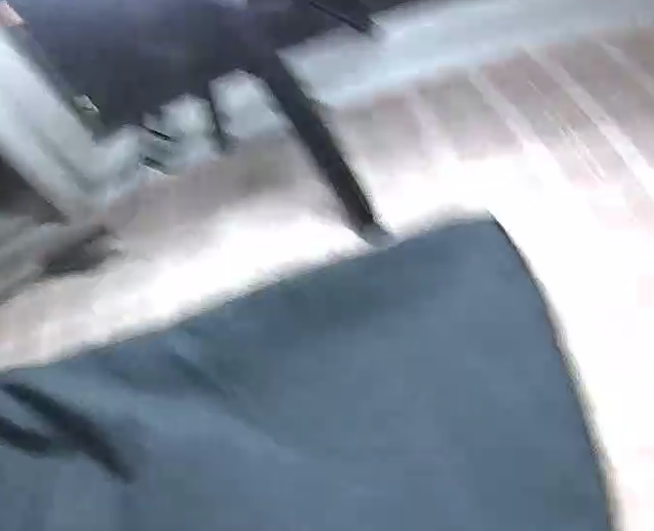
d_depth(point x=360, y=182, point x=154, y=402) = 5.9cm
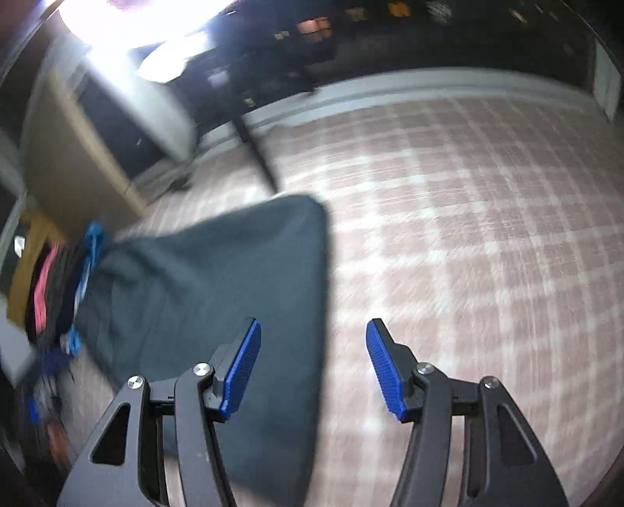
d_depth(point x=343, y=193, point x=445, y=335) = 8.3cm
